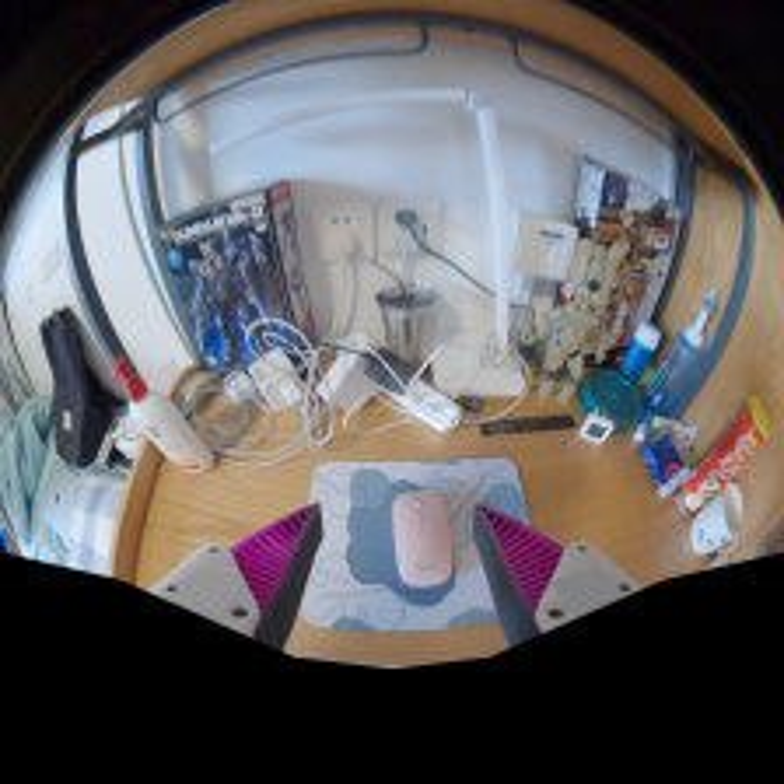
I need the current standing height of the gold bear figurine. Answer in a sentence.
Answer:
The gold bear figurine rises 0.251 metres from the tabletop.
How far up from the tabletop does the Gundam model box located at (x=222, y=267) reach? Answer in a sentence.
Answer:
The Gundam model box located at (x=222, y=267) stands 0.295 metres high.
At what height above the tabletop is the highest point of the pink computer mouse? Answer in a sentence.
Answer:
The top of the pink computer mouse is 0.038 metres above the tabletop.
